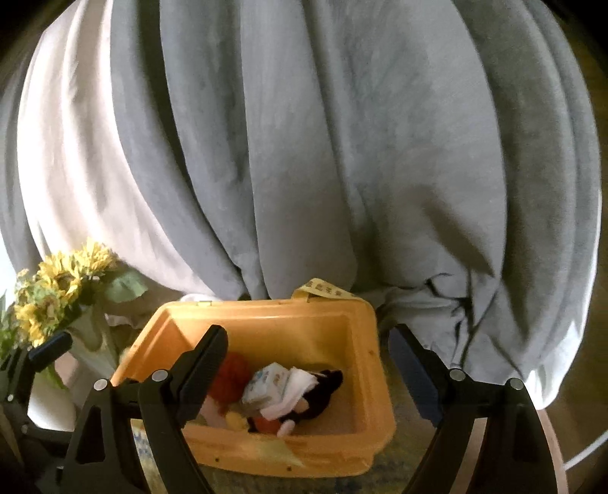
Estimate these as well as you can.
The z-distance from the camera to the spot at pixel (134, 352) is 0.21 m.
The camera is separated from the spot at pixel (159, 376) by 0.06 m.
The distance from the camera to the spot at pixel (140, 197) is 0.36 m.
The spot at pixel (118, 320) has a depth from the camera of 0.46 m.
The camera sees the spot at pixel (485, 271) at a depth of 0.23 m.
The spot at pixel (421, 212) is at a depth of 0.24 m.
The camera sees the spot at pixel (349, 337) at a depth of 0.27 m.
